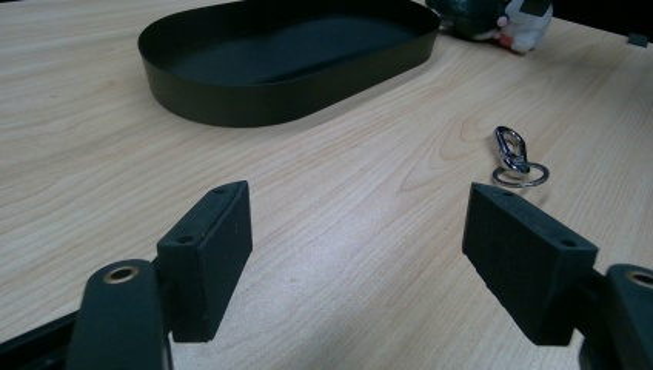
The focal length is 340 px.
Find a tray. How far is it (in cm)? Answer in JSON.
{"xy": [285, 116], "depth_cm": 23.0}
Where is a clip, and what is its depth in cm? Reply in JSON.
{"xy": [515, 154], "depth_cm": 21.6}
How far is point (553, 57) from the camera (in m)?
0.362
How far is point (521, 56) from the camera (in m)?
0.358
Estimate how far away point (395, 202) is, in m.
0.186
